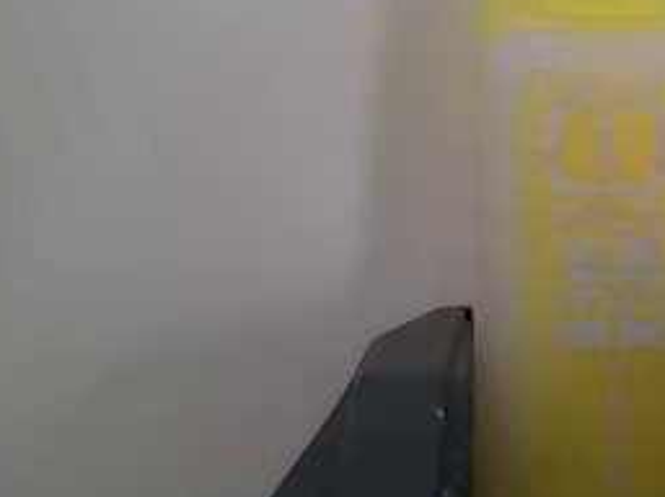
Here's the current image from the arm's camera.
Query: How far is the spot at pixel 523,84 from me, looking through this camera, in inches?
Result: 3.7 in.
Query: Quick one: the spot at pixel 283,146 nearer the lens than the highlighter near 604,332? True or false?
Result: False.
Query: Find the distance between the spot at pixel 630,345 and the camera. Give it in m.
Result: 0.080 m.
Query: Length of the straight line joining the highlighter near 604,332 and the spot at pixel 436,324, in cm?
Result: 1.4 cm.
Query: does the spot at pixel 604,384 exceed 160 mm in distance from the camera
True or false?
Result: False.
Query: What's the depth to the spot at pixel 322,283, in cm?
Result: 10.9 cm.
